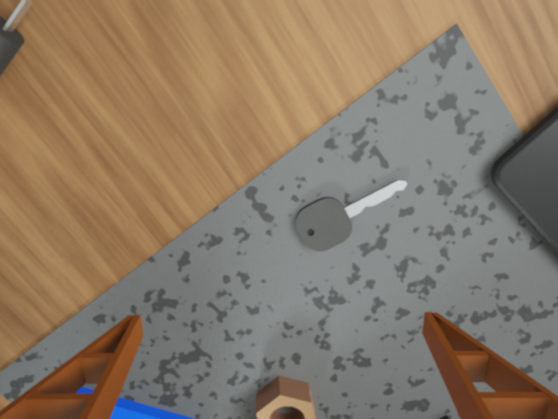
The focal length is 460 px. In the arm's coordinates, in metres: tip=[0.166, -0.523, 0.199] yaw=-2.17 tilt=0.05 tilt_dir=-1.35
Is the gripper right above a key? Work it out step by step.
Key: at (336, 217)
Going straight down, the gripper lands at: (270, 191)
Gap right in the image ≈ 0.033 m
Gap up in the image ≈ -0.015 m
Image right, in the arm's axes = (cos(yaw), sin(yaw)) = (cos(-2.17), sin(-2.17)) = (-0.564, -0.826)
Image up, in the arm's axes = (-sin(yaw), cos(yaw)) = (0.826, -0.564)
Move = gap right × image right + gap up × image up = 0.033 × (-0.564, -0.826) + (-0.015) × (0.826, -0.564) = (-0.031, -0.019) m
Target = tip + move = (0.166, -0.523) + (-0.031, -0.019) = (0.135, -0.542) m
Distance to move = √((-0.031)² + (-0.019)²) = 0.036 m
Lined up (within 0.02 m)? 0.036 ≥ 0.02, so no
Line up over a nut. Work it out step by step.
Nut: at (285, 395)
Going straight down, the gripper lands at: (270, 191)
Gap right in the image ≈ 0.005 m
Gap up in the image ≈ -0.115 m
Image right, in the arm's axes = (cos(yaw), sin(yaw)) = (cos(-2.17), sin(-2.17)) = (-0.564, -0.826)
Image up, in the arm's axes = (-sin(yaw), cos(yaw)) = (0.826, -0.564)
Move = gap right × image right + gap up × image up = 0.005 × (-0.564, -0.826) + (-0.115) × (0.826, -0.564) = (-0.098, 0.061) m
Target = tip + move = (0.166, -0.523) + (-0.098, 0.061) = (0.068, -0.462) m
Distance to move = √((-0.098)² + 0.061²) = 0.115 m
Lined up to begin with (within 0.02 m)? 0.115 ≥ 0.02, so no
